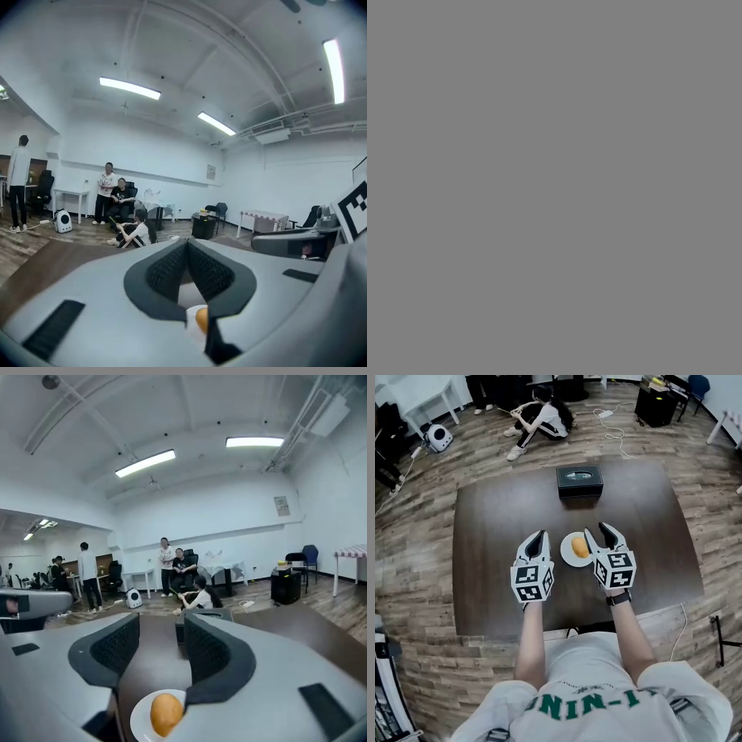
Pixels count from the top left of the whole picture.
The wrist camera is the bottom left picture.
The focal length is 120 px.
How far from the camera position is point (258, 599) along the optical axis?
237.8 cm

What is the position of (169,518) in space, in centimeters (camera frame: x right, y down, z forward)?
(-43.0, -123.6, 357.7)

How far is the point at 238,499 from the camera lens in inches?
128.17

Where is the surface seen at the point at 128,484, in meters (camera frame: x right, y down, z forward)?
(-1.645, -2.348, 3.186)

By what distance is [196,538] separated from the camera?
3585mm

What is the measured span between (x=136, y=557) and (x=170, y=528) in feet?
5.03

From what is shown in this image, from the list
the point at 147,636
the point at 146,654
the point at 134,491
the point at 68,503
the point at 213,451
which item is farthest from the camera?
the point at 134,491

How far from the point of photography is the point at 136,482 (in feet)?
10.37

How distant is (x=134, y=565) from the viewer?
3.87 meters

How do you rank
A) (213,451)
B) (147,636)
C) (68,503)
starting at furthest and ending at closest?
(213,451) > (68,503) > (147,636)

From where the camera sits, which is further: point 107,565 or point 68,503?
point 107,565

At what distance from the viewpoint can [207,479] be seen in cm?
330.5

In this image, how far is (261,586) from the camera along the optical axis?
10.018 ft

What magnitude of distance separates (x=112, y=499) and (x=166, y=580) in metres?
3.29

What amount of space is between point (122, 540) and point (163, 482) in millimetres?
2399

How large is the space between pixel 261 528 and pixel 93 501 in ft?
16.43

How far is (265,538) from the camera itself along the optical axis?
3303 millimetres

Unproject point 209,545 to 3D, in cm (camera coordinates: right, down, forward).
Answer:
(78.2, -35.7, 355.0)

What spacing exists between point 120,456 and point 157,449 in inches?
35.48

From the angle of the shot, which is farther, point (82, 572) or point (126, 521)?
point (126, 521)

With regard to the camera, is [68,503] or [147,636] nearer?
[147,636]

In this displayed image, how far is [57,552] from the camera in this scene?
14.354ft

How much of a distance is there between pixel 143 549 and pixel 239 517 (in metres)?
3.11
